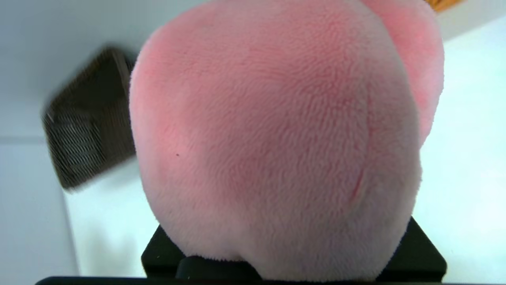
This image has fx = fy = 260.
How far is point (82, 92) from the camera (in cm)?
52.2
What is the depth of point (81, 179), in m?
0.507
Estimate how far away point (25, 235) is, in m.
0.644
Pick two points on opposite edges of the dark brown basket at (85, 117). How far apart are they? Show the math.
True size ≈ 20.9 cm
Edge pixels: (86, 66), (90, 178)
Size in the image = √((90 - 86)² + (178 - 66)²) = 112 px
